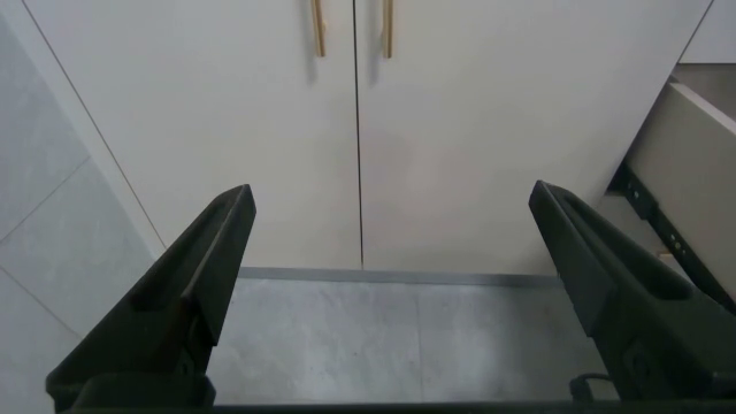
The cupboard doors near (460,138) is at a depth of 470 millimeters.
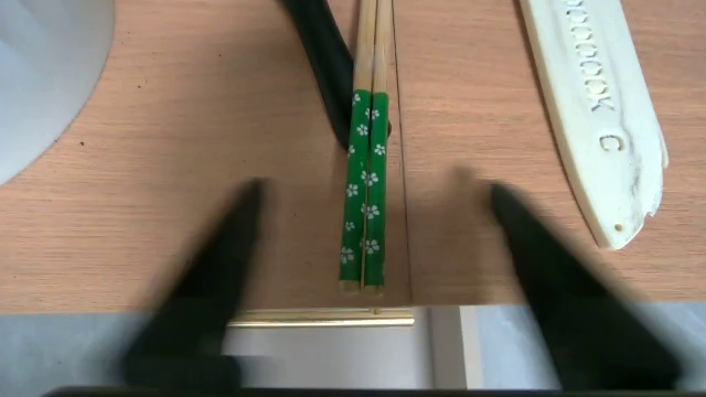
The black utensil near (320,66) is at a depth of 160 millimeters.
